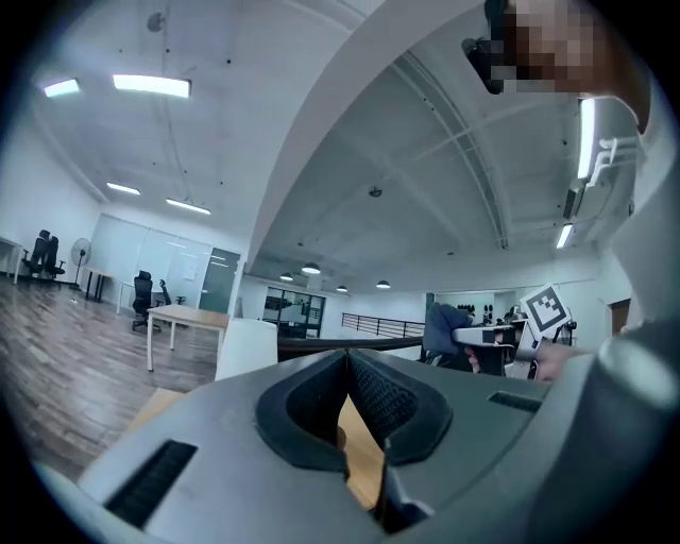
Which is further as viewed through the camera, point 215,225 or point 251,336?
point 215,225

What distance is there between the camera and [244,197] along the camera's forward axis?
342.7 centimetres

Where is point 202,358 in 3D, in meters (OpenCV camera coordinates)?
(-2.227, 1.381, 1.880)

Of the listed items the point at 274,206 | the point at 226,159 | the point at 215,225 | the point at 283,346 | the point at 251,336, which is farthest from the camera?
the point at 215,225

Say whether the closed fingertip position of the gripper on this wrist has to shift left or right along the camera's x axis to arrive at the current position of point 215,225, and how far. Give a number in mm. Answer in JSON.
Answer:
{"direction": "left", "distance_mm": 3717}

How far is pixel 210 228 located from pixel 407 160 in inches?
211.21

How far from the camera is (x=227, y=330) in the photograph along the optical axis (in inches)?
11.57

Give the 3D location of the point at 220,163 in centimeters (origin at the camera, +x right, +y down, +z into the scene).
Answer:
(-242.8, -215.9, 236.8)

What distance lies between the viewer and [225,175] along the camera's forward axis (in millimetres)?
2719

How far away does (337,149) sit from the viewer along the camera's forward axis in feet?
6.815

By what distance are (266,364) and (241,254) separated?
4.863 m

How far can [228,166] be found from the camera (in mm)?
2479

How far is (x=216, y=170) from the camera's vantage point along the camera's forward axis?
99.96 inches

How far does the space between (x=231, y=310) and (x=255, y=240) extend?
103.46 inches

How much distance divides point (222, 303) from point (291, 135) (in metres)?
4.582

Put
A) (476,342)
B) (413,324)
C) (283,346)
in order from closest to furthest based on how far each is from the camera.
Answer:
(476,342), (283,346), (413,324)

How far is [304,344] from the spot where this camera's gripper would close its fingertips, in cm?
70.0

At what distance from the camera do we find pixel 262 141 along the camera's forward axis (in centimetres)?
204.3

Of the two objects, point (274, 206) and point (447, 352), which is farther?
point (274, 206)

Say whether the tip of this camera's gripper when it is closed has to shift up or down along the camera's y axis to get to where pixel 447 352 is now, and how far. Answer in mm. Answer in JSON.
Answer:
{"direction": "down", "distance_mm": 89}

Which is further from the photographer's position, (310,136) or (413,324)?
(413,324)

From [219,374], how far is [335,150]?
2763 millimetres

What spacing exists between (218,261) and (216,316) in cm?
265.6

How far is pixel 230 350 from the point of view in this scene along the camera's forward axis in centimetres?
27.2

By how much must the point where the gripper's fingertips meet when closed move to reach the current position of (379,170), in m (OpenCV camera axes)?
(0.601, -1.730, 2.262)

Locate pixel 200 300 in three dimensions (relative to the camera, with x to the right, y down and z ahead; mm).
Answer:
(-3792, 759, 3422)

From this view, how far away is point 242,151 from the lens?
218.1 centimetres
